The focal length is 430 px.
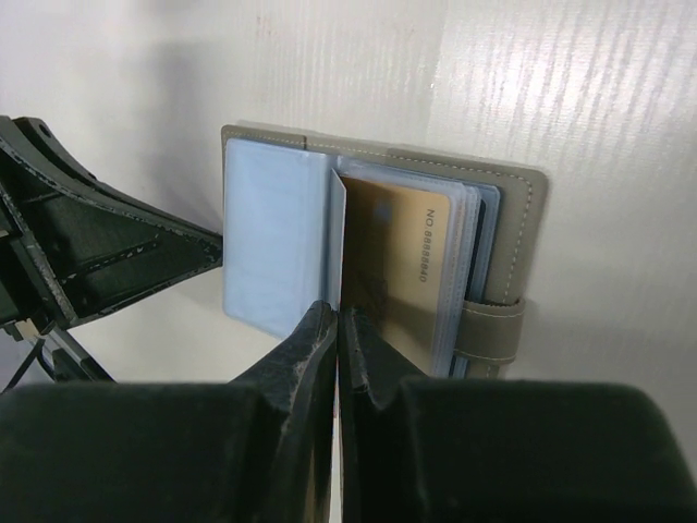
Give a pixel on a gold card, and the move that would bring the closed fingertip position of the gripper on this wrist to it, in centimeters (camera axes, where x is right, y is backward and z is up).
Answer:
(410, 262), offset (2.5, -0.4, 1.7)

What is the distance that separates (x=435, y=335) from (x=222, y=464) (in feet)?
0.430

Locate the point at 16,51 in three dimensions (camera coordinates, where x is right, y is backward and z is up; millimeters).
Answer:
(-321, -414, 201)

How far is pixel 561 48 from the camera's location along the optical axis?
12.4cm

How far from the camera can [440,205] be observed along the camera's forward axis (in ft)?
0.460

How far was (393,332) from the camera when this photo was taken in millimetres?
166

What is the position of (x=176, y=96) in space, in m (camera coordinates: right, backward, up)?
(-0.101, -0.253, 0.096)

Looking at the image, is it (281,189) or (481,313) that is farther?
(281,189)

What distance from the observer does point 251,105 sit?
213 millimetres

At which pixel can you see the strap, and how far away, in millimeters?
(490, 326), 152 millimeters

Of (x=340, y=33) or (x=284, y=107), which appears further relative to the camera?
(x=284, y=107)

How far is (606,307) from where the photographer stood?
130 millimetres

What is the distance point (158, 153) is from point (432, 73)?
0.199 meters

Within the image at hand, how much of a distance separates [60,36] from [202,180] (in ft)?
0.717

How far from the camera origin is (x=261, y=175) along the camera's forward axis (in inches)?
7.82

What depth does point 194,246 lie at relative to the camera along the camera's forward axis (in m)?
0.228

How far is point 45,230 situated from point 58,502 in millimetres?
205

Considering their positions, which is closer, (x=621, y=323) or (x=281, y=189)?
(x=621, y=323)

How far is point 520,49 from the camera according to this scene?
13.1 centimetres
